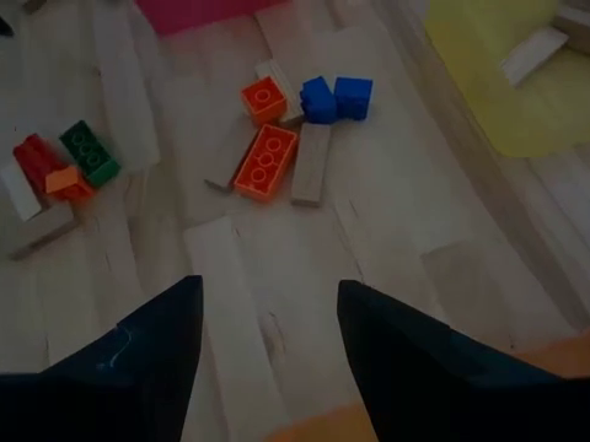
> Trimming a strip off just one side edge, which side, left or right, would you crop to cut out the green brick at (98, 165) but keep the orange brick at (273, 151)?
left
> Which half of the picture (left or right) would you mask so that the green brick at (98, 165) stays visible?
right
